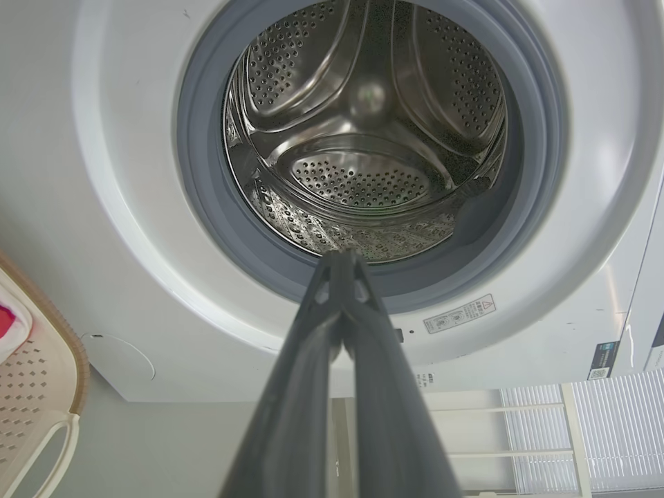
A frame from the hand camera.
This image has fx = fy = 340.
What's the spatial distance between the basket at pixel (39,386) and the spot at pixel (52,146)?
265 mm or so.
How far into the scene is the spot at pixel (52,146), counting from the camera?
Approximately 318 mm.
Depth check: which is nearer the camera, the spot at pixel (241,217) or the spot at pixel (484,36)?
The spot at pixel (484,36), I think.
